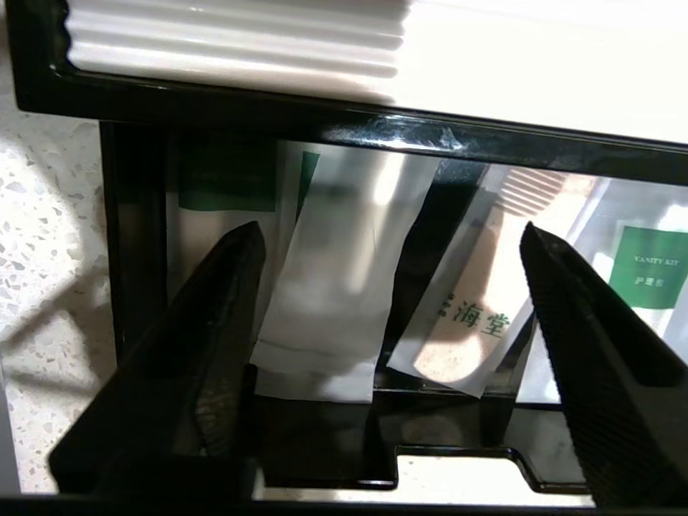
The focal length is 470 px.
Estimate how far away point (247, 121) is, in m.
0.09
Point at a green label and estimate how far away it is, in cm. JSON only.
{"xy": [656, 268], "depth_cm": 15.6}
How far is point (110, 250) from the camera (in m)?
0.11
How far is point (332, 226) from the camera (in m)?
0.14
